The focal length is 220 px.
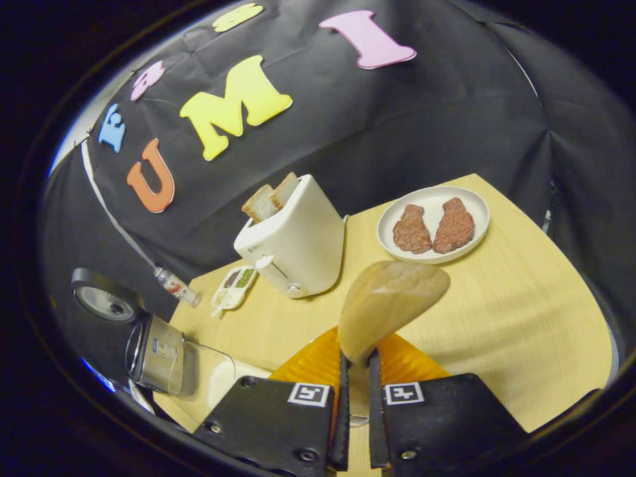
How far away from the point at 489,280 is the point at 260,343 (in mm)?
388

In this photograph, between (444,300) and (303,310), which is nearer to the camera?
(444,300)

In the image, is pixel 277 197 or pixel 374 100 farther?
pixel 374 100

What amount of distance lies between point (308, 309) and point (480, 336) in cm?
27.1

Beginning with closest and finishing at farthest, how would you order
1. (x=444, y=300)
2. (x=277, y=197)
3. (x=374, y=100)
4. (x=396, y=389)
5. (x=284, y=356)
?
(x=396, y=389), (x=444, y=300), (x=284, y=356), (x=277, y=197), (x=374, y=100)

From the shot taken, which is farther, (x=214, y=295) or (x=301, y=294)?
(x=214, y=295)

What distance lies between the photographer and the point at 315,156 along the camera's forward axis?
0.562 m

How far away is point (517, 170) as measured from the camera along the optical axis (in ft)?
1.434

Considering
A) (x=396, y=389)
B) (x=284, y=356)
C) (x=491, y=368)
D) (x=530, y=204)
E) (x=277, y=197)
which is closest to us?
(x=396, y=389)

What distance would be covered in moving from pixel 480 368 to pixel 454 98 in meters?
0.683

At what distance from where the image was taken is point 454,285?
22.6cm

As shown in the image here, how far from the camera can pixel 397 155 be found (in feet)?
1.708

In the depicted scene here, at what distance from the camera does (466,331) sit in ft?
0.559

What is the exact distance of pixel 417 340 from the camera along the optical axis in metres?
0.200

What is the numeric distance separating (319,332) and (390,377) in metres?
0.238

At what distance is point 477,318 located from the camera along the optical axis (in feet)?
0.564

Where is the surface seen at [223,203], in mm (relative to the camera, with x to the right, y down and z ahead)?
(-339, -140, 695)

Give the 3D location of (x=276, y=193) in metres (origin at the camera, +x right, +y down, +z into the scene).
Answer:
(-0.073, -0.088, 0.356)

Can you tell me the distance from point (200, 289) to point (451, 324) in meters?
0.849

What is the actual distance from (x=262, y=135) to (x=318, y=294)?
20.50 inches

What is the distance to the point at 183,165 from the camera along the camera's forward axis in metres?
0.628

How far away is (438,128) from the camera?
44.5 centimetres

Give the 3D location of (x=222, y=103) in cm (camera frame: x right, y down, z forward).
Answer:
(-33.4, -48.3, 49.3)
